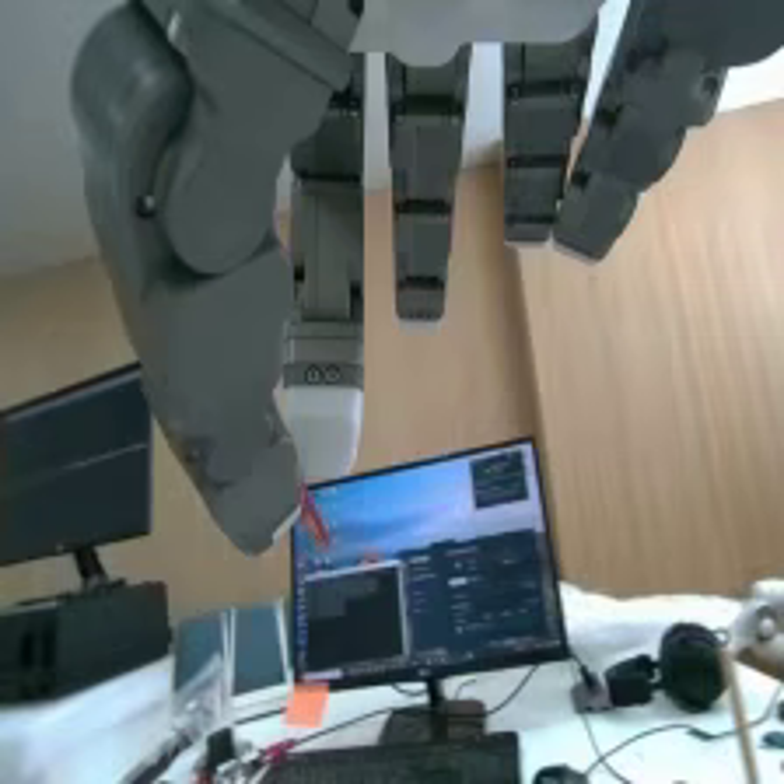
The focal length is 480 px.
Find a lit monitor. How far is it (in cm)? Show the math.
Pixel: (428, 568)
Opposite edges: (295, 587), (551, 547)
Span in pixels = sqrt((551 - 295)^2 + (587 - 547)^2) = 259 px
Real span: about 53.2 cm
Distance = focal length * real span / span in pixels = 480 * 53.2 / 259 = 98.6 cm
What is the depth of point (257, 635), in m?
2.392
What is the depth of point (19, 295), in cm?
325.4
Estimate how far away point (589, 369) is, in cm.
249.8
